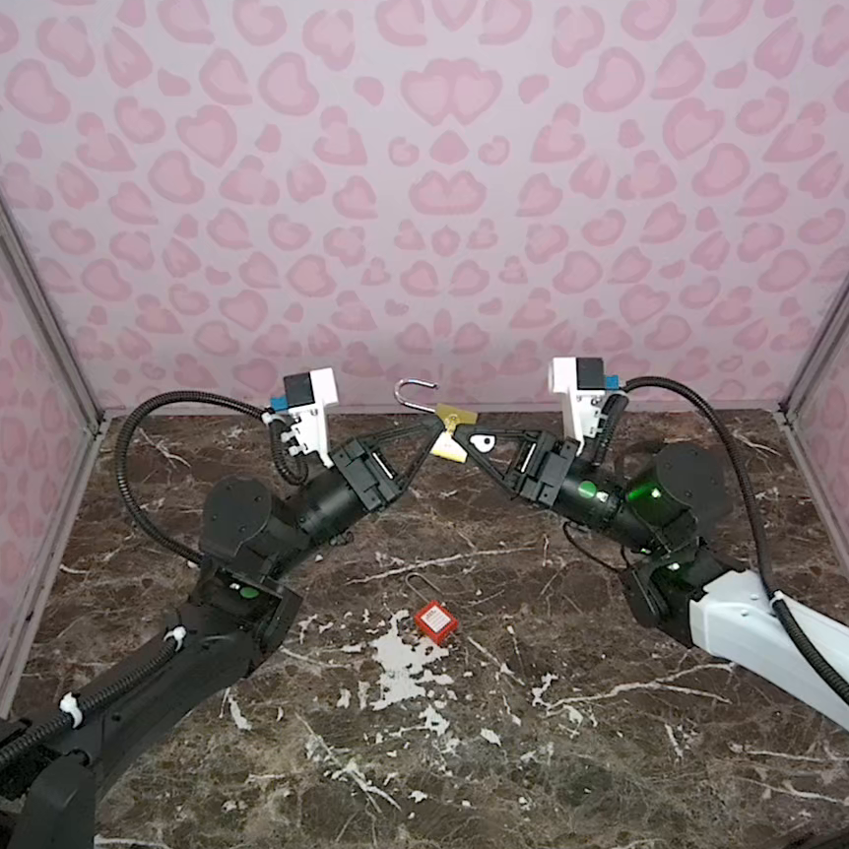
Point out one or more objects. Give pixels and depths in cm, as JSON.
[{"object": "red safety padlock", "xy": [434, 620], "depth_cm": 96.0}]
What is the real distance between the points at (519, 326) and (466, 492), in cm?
27.1
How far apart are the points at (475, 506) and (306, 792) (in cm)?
46.4
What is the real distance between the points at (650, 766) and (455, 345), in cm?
66.4
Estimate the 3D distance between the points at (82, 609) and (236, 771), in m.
0.322
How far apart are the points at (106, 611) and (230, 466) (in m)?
0.286
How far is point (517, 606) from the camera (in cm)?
99.8
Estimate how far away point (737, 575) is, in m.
0.606
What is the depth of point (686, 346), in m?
1.178
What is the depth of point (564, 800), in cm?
83.8
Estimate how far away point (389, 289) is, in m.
1.092
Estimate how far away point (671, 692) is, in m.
0.916
